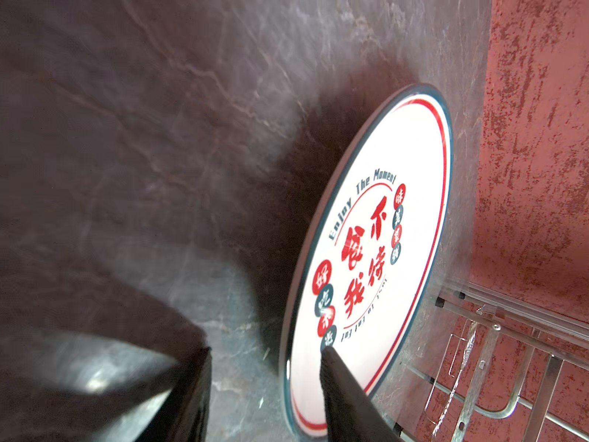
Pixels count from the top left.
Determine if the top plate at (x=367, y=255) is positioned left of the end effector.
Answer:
nope
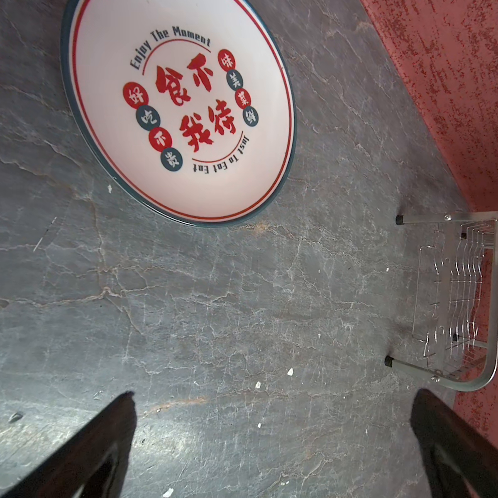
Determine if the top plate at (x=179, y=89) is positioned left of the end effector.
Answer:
yep
